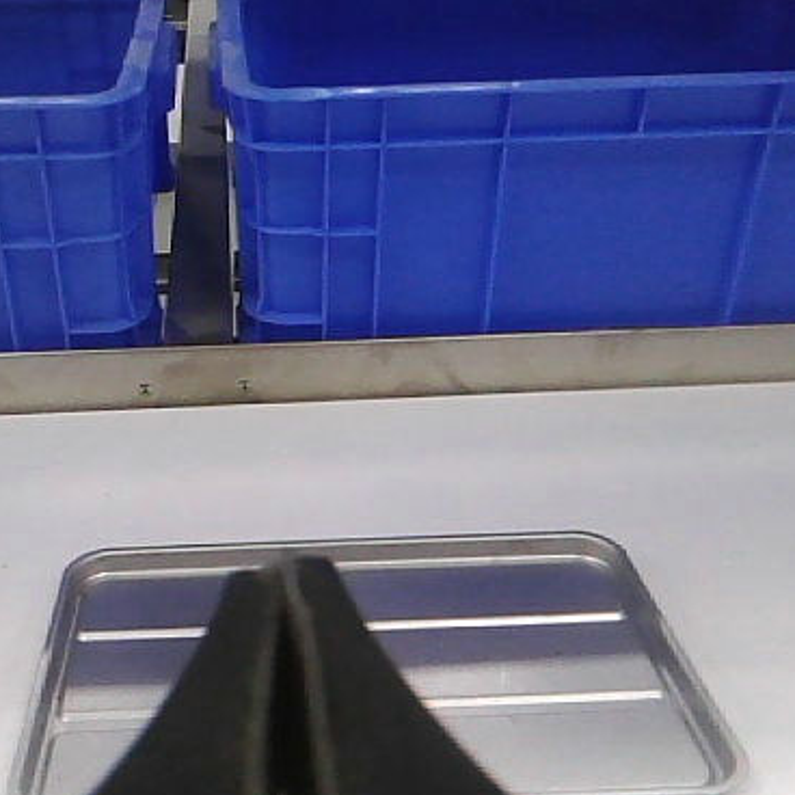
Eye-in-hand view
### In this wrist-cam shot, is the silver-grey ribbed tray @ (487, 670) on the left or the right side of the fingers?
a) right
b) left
a

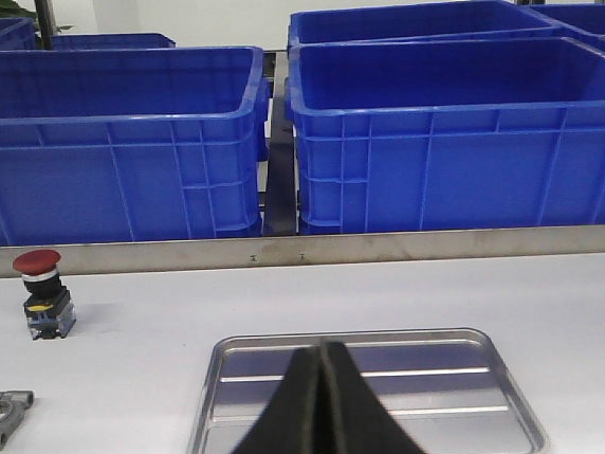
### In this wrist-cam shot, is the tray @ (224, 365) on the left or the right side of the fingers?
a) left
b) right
a

